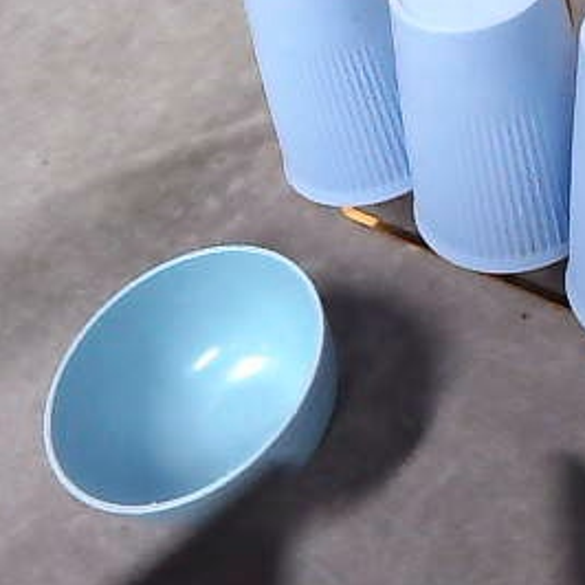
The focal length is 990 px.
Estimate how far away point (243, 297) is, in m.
0.428
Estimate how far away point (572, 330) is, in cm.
40.6
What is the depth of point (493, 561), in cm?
35.6
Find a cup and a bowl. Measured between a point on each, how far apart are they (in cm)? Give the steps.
Cup: at (482, 34), depth ≈ 32.1 cm
Bowl: at (199, 381), depth ≈ 43.5 cm
Difference across the image ≈ 17.3 cm
Depth difference = 43.5 - 32.1 = 11.4 cm
Distance = sqrt(difference across the image^2 + depth difference^2) = sqrt(17.3^2 + 11.4^2) = 20.7 cm
